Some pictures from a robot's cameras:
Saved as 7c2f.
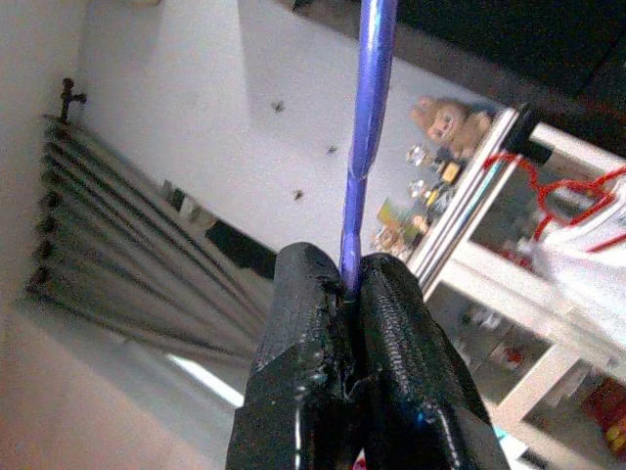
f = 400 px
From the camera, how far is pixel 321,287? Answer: Around 7.8 centimetres.
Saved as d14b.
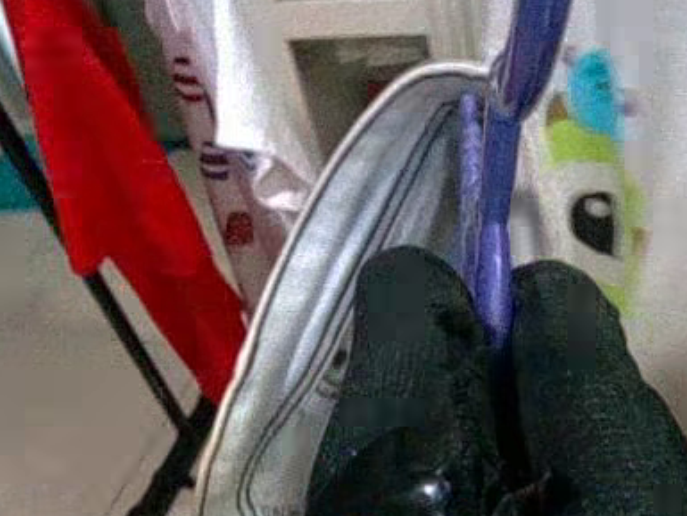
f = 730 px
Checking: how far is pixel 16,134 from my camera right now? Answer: Around 75.1 centimetres.
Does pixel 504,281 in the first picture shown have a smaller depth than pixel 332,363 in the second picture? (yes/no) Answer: No.
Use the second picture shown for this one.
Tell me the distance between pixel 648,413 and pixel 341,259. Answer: Around 11.3 centimetres.
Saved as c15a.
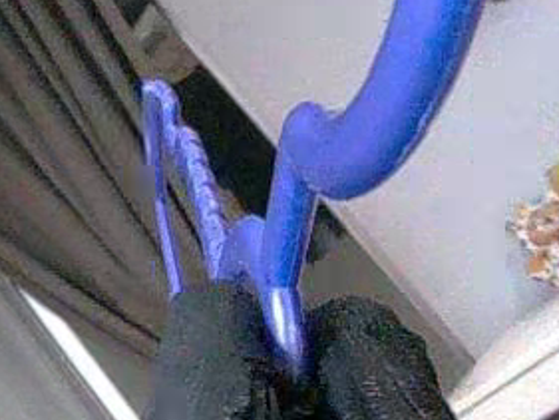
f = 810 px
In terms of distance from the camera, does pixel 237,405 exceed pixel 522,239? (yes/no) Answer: No.
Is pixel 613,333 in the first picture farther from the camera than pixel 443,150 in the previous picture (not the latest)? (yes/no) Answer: Yes.
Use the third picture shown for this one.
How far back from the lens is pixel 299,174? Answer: Around 7.7 centimetres.
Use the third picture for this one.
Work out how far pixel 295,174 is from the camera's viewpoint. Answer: Around 7.8 centimetres.
